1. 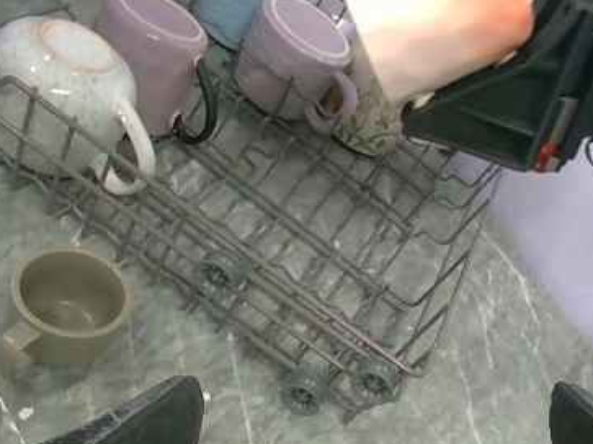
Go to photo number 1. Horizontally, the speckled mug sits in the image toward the left.
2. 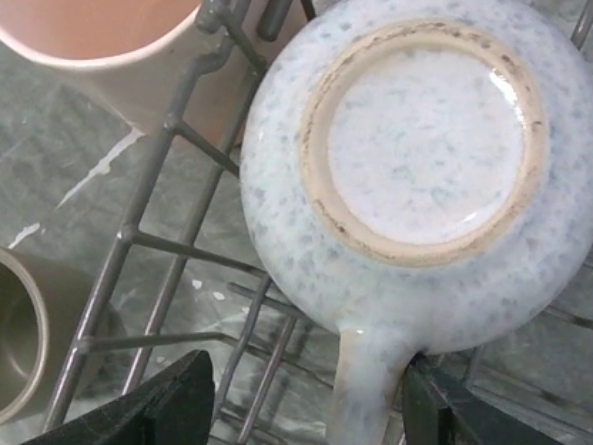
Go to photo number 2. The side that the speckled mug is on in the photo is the right.
